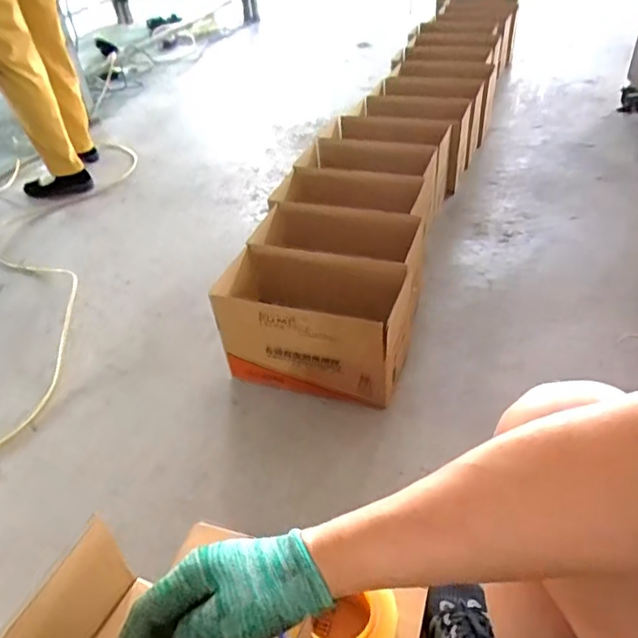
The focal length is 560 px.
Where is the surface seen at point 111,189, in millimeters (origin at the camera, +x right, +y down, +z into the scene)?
(-668, -417, 1816)

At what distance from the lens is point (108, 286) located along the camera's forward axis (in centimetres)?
144.7

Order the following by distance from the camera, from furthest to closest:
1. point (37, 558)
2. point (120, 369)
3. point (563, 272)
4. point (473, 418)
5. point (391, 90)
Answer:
point (391, 90) → point (563, 272) → point (120, 369) → point (473, 418) → point (37, 558)

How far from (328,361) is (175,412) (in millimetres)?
359

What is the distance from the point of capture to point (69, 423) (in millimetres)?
1132

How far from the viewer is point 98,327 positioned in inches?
52.52

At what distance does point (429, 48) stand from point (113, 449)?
154.8 centimetres

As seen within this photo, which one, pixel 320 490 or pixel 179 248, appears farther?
pixel 179 248

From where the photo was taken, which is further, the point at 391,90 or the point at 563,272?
the point at 391,90

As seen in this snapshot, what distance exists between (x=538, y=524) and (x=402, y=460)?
68.0 cm

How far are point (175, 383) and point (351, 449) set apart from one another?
0.43 meters

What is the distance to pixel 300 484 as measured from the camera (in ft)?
3.33

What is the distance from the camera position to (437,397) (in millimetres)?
1105

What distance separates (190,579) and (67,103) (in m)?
1.77

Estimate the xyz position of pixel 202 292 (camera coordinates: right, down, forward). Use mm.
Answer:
(-304, -69, 1477)

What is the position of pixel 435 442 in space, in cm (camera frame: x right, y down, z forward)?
(21.0, 22.1, 101.3)

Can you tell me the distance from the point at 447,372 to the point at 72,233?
1.12 meters

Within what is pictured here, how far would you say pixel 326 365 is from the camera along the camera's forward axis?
1.03m

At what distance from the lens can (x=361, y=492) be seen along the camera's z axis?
3.267ft

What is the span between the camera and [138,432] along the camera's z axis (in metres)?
1.11

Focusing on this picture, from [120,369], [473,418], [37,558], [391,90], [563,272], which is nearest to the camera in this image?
[37,558]

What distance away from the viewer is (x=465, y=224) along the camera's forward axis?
148.6 cm
